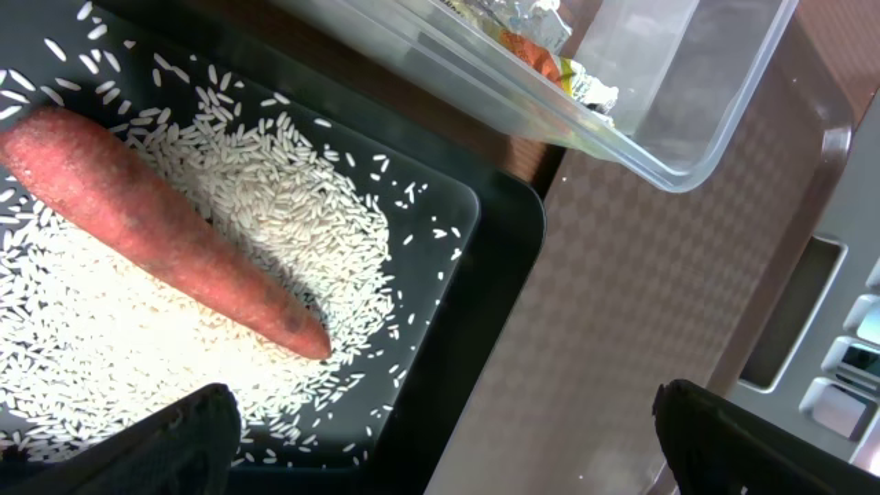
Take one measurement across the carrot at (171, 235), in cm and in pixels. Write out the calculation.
True size: about 2.5 cm
Edge pixels: (145, 270), (192, 209)
Size in pixels = sqrt((192 - 145)^2 + (270 - 209)^2) = 77 px
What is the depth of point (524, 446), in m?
0.305
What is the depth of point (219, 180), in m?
0.168
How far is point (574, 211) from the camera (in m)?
0.261
